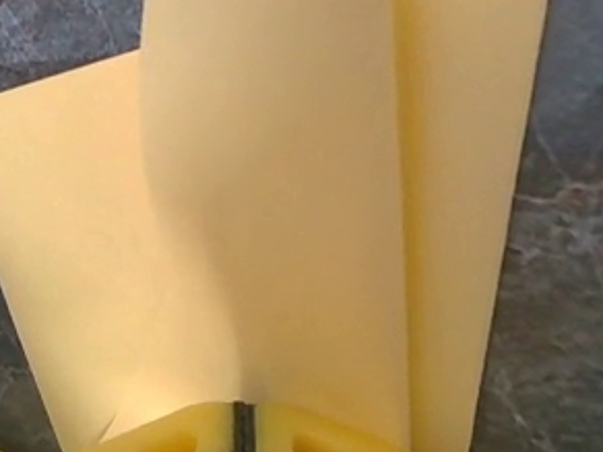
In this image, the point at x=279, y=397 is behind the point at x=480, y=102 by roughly 21 mm.
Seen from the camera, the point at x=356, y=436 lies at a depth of 83 mm.
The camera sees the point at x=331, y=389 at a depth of 86 mm.
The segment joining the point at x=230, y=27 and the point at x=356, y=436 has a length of 43 mm.
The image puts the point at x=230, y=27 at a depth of 79 mm.
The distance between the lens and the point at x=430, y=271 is 76 mm.
